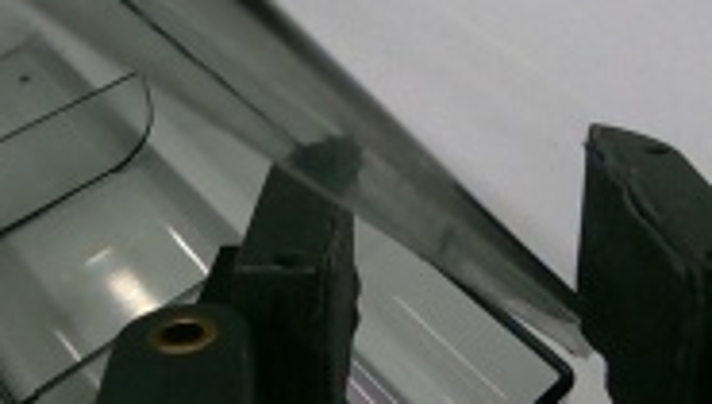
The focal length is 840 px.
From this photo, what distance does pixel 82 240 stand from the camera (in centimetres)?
19.1

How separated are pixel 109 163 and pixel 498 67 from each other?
0.10 meters

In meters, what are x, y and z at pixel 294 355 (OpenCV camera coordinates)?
(-0.005, 0.013, 0.074)

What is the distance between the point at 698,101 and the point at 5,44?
0.629 ft

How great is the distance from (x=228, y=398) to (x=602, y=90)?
0.18 metres

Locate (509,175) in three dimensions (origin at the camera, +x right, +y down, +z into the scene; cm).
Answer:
(3.8, -0.7, 20.2)

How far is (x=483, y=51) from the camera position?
232 mm

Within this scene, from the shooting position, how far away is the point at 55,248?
0.19m

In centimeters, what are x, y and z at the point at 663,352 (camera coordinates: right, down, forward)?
(2.8, 1.4, 7.5)

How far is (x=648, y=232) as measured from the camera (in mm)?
77

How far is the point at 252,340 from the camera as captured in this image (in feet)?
0.23

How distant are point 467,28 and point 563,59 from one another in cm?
3.0

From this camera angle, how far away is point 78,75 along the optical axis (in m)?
0.23

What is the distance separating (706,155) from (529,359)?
0.12 meters

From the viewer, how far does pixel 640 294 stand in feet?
0.26

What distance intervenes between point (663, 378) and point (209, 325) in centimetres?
4.1

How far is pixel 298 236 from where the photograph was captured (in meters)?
0.08

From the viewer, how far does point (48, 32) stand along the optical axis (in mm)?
241
